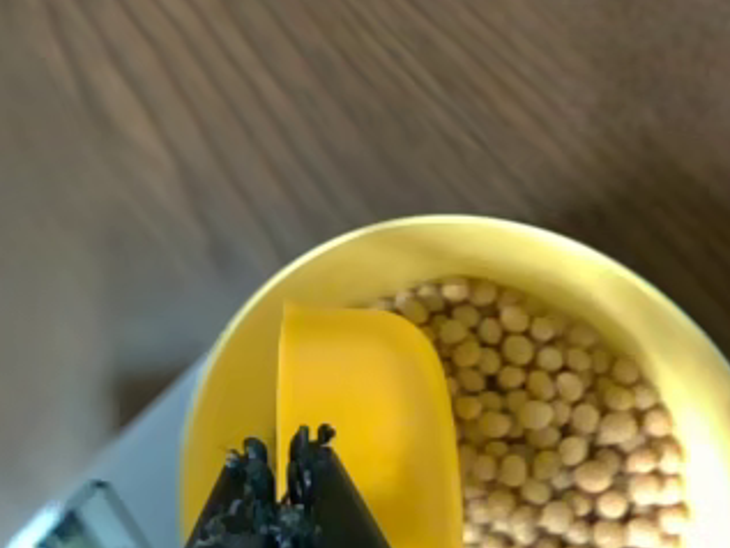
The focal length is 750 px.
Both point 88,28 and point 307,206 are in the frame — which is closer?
point 307,206

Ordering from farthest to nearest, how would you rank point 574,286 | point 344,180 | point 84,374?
1. point 84,374
2. point 344,180
3. point 574,286

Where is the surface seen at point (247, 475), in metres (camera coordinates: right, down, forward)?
(-0.014, 0.023, 0.086)

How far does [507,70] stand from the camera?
0.245 metres

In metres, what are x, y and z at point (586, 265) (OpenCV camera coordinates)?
(0.044, -0.002, 0.159)

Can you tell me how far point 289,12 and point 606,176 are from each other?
12.3cm

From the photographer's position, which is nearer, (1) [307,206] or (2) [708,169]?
(2) [708,169]

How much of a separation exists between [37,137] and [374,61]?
5.68 inches

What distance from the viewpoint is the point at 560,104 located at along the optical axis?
239mm

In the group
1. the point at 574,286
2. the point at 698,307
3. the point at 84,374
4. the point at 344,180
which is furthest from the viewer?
the point at 84,374

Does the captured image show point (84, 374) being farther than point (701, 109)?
Yes

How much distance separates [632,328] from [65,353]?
207mm

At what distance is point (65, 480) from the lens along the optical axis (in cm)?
27.7

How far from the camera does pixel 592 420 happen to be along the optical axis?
17.9 centimetres

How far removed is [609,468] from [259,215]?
5.56 inches

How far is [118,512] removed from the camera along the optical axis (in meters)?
0.245

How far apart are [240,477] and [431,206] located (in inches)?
6.79

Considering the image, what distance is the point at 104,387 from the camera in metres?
0.275

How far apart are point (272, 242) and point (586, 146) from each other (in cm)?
10.6

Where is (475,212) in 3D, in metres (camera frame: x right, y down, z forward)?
(0.034, -0.020, 0.244)

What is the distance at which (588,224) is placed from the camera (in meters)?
0.234

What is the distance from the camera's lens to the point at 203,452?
176 mm

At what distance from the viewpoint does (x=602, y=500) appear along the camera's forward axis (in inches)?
7.03
